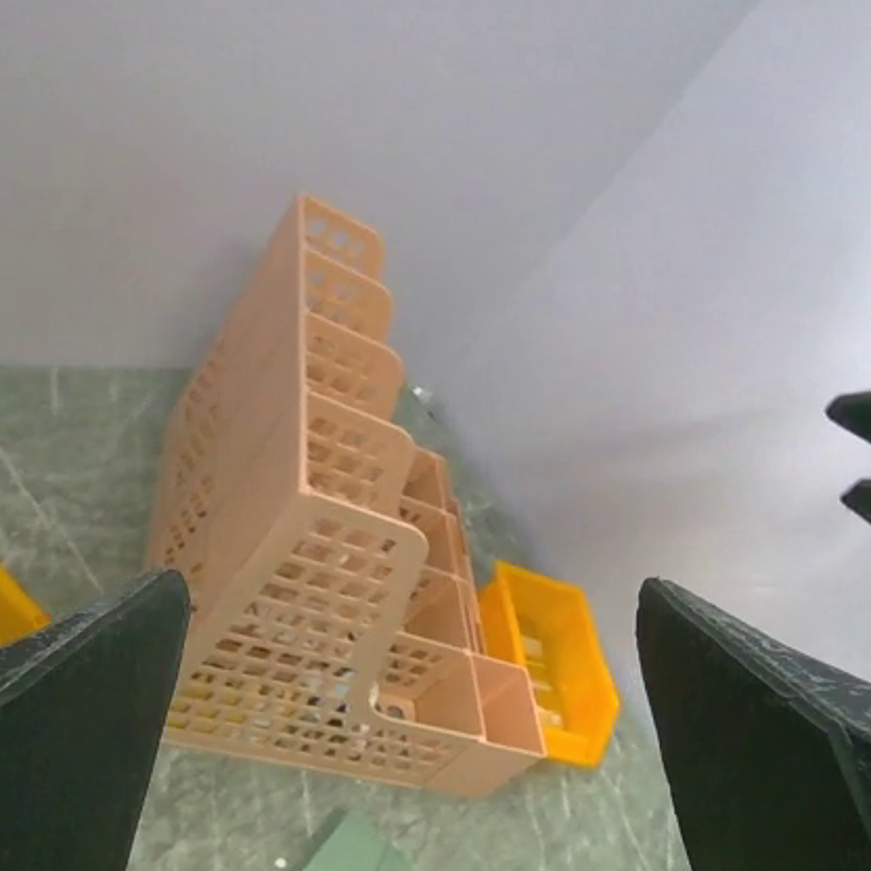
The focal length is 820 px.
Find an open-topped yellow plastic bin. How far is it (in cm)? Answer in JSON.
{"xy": [537, 616], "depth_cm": 85.6}
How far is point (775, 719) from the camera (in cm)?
9.8
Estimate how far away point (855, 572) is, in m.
0.79
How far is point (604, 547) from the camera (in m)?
0.97
